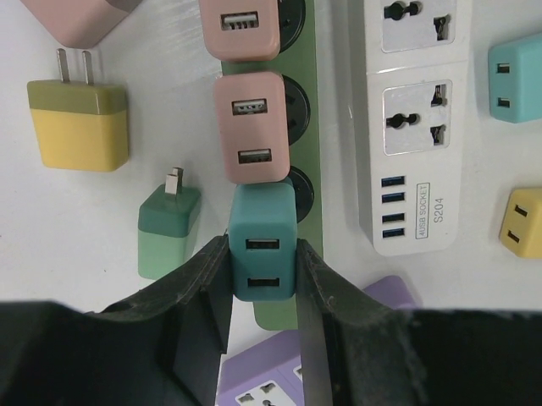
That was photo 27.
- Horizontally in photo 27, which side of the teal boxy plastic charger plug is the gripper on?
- left
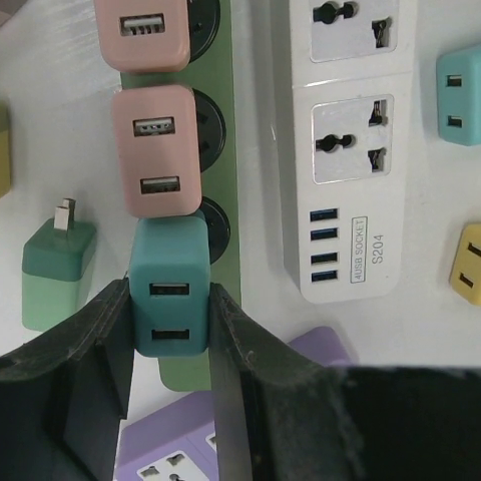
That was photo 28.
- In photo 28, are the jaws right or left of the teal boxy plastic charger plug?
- left
